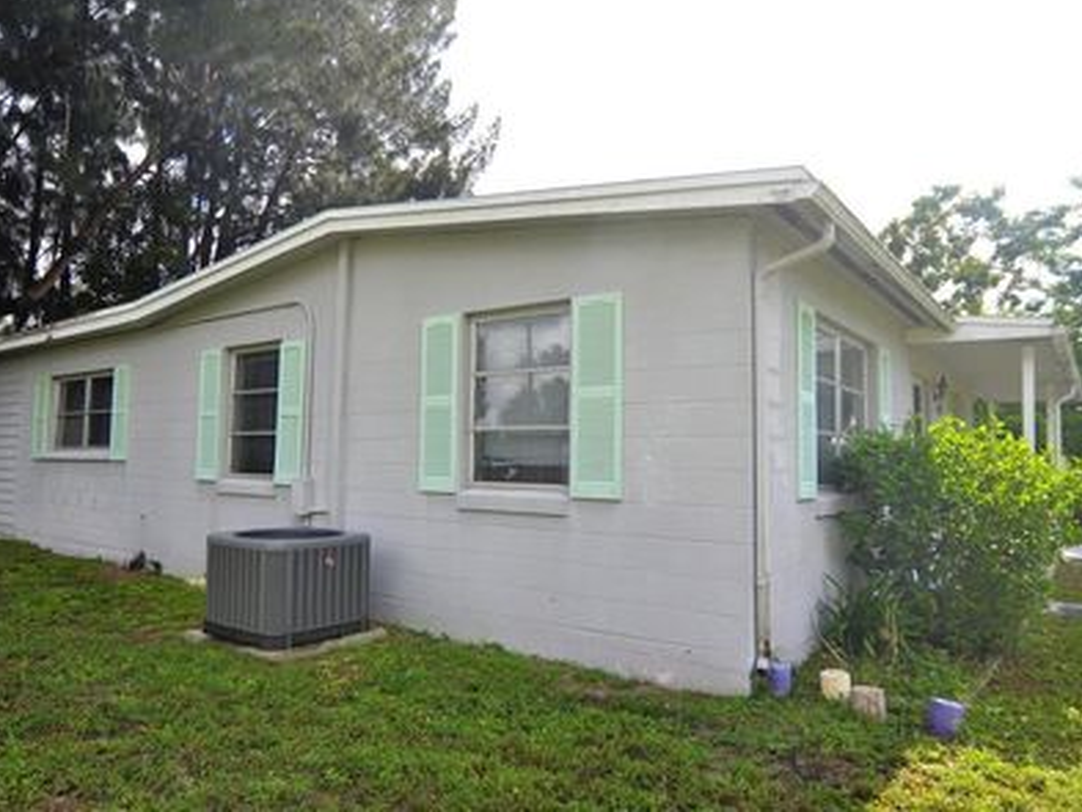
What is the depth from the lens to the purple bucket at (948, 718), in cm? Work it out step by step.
Edge pixels: (945, 698), (945, 739)
Real size across the view ≈ 19.5 cm
Size in pixels = 739 − 698 = 41 px
Focal length ≈ 810 px
Distance from the camera = focal length × real size ÷ size in pixels = 810 × 19.5 ÷ 41 = 385.2 cm
